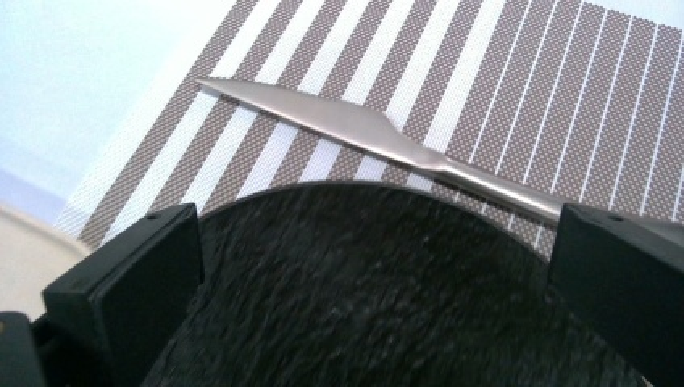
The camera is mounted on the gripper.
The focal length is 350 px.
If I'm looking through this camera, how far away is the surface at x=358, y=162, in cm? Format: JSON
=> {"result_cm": 16.4}
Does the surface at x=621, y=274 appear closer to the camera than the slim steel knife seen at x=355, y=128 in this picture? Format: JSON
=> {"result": true}
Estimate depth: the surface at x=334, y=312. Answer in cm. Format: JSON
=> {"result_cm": 13.2}
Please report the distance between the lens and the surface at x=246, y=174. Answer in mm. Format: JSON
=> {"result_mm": 163}
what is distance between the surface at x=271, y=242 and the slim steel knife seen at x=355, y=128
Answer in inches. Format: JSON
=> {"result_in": 2.7}
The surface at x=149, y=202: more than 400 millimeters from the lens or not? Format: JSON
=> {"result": false}
